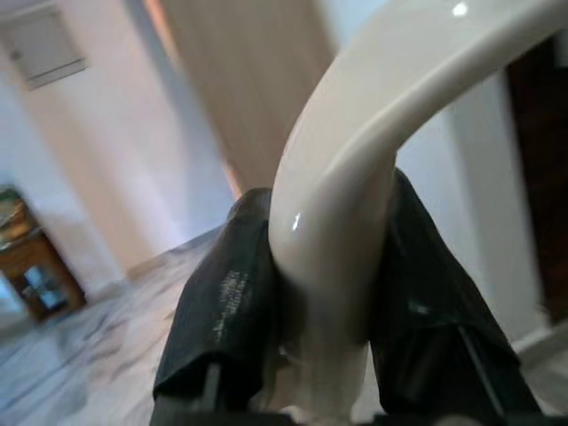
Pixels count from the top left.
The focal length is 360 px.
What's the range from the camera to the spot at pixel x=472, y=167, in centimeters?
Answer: Estimated at 78.3 cm.
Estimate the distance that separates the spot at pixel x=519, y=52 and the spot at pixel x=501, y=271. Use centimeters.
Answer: They're about 92.0 cm apart.
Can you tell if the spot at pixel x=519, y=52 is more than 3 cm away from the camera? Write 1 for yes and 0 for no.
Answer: 1
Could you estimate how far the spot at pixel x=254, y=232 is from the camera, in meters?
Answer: It's roughly 0.071 m from the lens.
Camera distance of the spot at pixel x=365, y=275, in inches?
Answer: Approximately 2.4 in.
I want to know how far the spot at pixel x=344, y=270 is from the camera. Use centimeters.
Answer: Somewhere near 6.1 cm.
